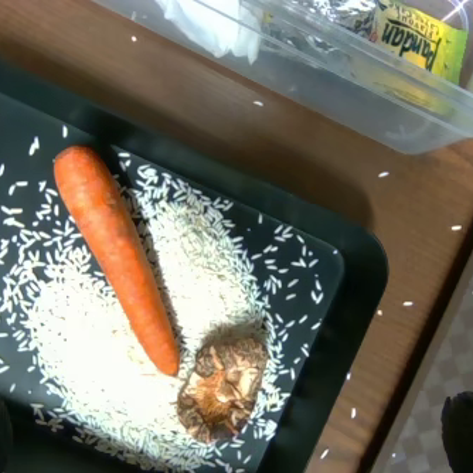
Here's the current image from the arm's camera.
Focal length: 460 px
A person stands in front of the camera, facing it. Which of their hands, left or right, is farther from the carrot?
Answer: left
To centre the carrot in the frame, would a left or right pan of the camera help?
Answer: left
